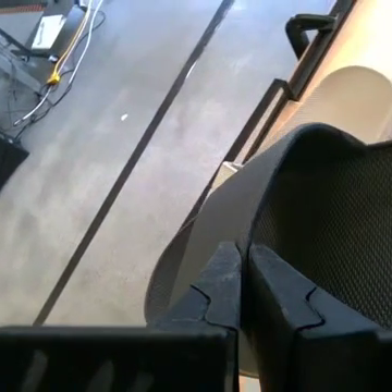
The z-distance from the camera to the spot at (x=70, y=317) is 177.8 centimetres.
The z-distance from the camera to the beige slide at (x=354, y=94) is 28.1 centimetres.
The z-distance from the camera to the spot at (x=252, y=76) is 172.5 centimetres.
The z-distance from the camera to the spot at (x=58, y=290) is 189.3 centimetres.
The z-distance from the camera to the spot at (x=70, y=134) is 236.0 centimetres.
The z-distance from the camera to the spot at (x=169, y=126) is 189.9 centimetres.
